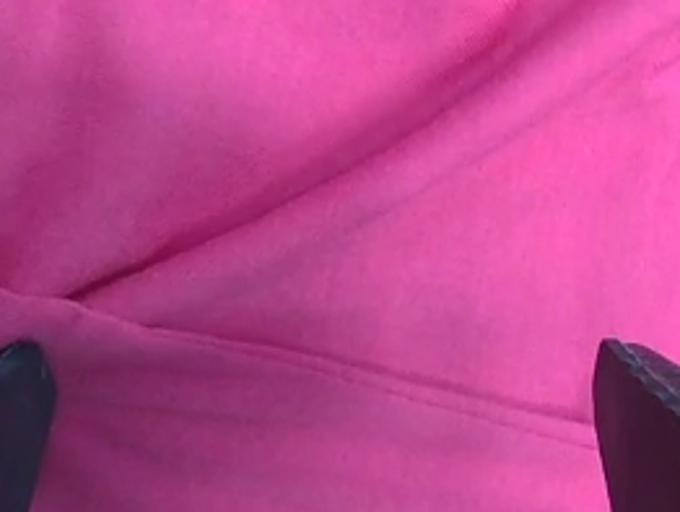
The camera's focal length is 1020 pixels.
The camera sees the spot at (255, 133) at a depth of 166 mm.
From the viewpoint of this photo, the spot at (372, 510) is 186 mm away.
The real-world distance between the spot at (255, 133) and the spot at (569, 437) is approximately 95 mm.
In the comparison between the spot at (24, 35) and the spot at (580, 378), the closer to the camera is the spot at (24, 35).
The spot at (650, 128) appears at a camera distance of 213 mm.
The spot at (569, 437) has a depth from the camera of 210 mm.
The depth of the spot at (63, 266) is 154 mm.
